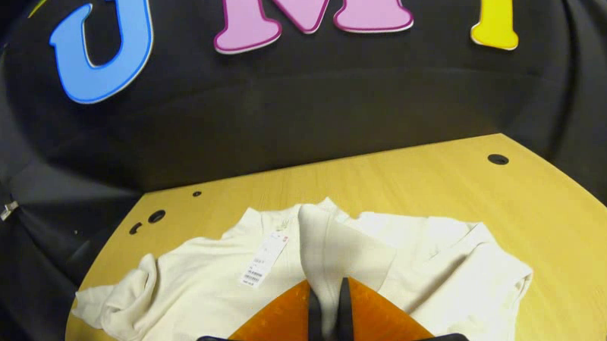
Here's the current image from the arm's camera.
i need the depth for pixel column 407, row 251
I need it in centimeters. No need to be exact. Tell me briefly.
I'd say 29 cm.
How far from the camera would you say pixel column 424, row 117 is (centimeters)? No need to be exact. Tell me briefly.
Around 52 cm.
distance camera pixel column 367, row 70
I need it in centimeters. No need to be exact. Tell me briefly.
43 cm, roughly.
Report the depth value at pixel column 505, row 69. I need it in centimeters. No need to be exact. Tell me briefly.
I'd estimate 41 cm.
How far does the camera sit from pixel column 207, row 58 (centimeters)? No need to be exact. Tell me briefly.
It's roughly 38 cm from the lens.
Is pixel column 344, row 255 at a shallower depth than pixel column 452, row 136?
yes
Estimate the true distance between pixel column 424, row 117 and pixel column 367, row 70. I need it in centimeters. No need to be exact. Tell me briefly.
approx 20 cm
